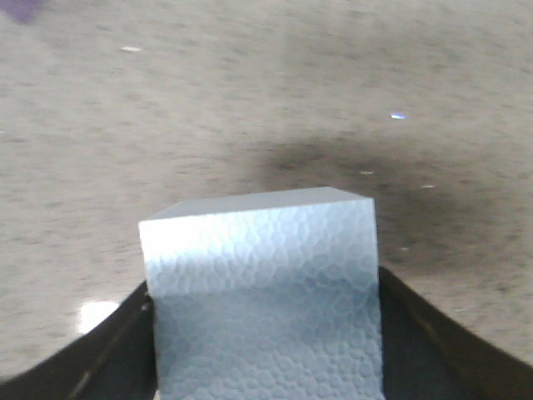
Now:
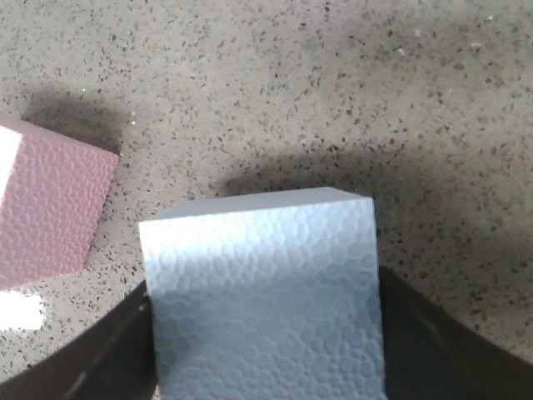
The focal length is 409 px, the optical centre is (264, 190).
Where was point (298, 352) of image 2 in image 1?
moved
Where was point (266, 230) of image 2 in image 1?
moved
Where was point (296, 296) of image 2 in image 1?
moved
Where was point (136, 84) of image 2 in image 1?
out of view
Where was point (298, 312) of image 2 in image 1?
moved
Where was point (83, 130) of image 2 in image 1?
out of view
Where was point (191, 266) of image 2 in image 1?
moved
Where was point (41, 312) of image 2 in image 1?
out of view
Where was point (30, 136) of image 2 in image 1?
out of view
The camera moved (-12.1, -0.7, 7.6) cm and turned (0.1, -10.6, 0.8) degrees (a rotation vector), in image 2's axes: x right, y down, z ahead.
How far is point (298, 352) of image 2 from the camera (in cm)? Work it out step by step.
In image 1: it moved, so can't triangulate
Depth by eye: about 9.6 cm
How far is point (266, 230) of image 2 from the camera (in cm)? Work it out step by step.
In image 1: it moved, so can't triangulate
Depth by eye: about 9.5 cm
